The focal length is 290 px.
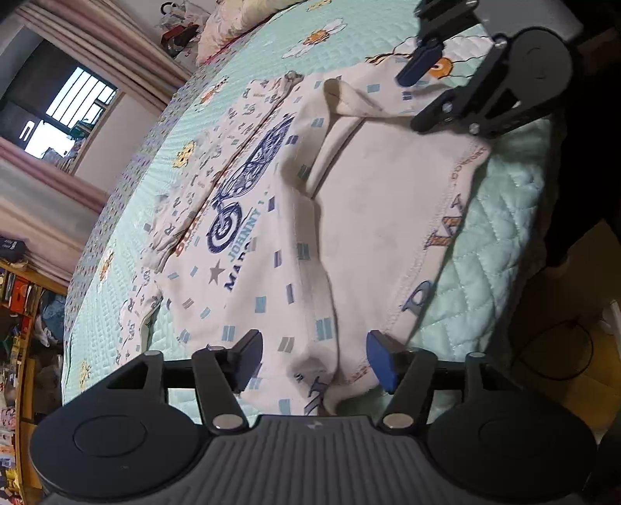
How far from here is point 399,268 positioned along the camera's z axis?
0.550 ft

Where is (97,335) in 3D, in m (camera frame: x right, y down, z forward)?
(-0.481, 0.150, 0.501)

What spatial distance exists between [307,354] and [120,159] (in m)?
2.60

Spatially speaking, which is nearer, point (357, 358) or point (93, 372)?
point (357, 358)

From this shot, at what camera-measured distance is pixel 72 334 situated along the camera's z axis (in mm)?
728

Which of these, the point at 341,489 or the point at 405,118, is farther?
the point at 405,118

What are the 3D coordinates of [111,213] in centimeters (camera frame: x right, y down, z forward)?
(-86.4, -23.6, 100.1)

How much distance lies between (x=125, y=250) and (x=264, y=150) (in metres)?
0.47

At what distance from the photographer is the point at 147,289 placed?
14.82 inches

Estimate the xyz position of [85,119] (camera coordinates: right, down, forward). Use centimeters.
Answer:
(-223.1, -145.4, 188.7)

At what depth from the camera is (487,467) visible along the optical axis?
37 millimetres

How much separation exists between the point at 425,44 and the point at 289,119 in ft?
0.65

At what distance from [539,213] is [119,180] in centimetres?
165.9

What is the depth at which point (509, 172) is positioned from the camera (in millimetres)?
150

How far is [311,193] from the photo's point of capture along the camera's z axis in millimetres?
234

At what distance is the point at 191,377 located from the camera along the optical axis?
0.285 ft

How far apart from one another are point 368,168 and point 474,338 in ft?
0.47

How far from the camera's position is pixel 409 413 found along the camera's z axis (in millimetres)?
60

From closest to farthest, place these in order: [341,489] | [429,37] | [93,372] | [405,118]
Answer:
[341,489] → [429,37] → [405,118] → [93,372]

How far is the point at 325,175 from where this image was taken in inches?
9.30

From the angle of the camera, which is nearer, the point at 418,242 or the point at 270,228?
the point at 418,242

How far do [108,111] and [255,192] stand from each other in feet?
8.23

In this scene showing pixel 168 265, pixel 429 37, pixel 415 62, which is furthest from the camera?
pixel 168 265
